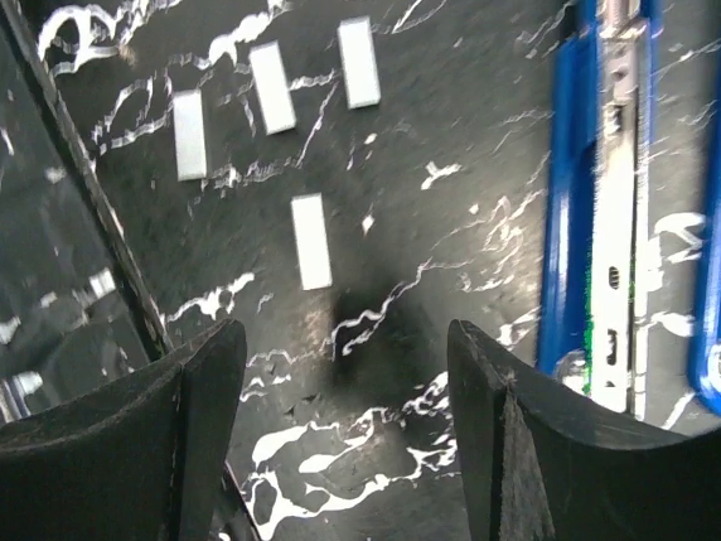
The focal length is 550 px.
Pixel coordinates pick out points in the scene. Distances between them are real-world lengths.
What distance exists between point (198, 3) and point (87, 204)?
3.95 inches

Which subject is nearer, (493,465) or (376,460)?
(493,465)

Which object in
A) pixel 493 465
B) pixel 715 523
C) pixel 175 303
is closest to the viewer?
pixel 715 523

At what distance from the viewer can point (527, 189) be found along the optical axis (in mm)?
215

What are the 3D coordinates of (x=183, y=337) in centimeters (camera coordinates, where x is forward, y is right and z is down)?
(23.2, -7.4, 2.8)

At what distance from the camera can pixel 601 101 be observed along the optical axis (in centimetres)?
18.7

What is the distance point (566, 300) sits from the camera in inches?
7.99

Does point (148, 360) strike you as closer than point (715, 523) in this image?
No

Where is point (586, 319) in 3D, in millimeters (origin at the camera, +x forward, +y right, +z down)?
(195, 82, 18)

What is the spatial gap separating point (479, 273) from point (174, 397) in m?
0.15

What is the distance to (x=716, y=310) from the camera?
0.20 meters

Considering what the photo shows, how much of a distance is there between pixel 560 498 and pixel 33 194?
0.26 m

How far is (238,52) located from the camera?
0.23 metres

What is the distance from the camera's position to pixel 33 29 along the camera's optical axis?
0.24 metres

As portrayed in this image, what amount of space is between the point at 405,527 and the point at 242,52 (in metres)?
0.21

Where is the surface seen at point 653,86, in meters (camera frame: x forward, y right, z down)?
(0.209, 0.115, -0.072)

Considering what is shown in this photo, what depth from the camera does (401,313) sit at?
0.22m

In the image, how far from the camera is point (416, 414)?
0.718 ft

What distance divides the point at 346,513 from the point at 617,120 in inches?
7.13

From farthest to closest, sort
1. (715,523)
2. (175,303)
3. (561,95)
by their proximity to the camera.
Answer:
(175,303) → (561,95) → (715,523)

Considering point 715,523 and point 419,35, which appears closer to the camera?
point 715,523

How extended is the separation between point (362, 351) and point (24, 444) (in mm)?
164

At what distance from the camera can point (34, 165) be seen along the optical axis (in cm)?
24.6
